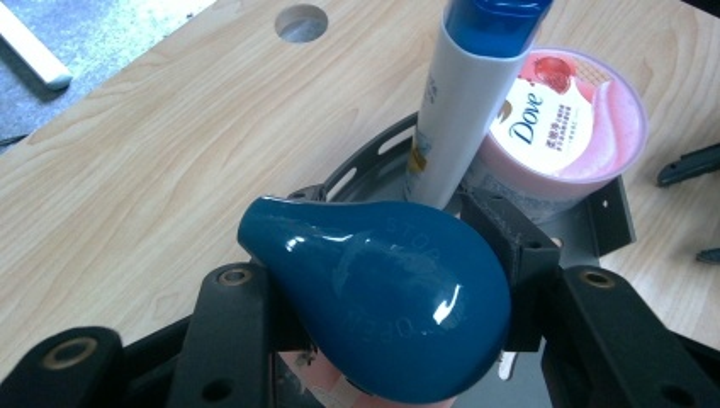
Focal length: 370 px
camera range to the blue cap at x=382, y=294	7.1 centimetres
distance the spot at x=95, y=114 to the spot at x=165, y=208	11.5 centimetres
distance between the blue cap at x=382, y=294 and the spot at x=697, y=242	29.4 centimetres
the spot at x=165, y=208 depth from viewpoint	27.0 centimetres
far object the spot at x=175, y=255 vs the spot at x=201, y=325	the spot at x=175, y=255
the spot at x=697, y=242 distance from viewpoint	25.4 centimetres
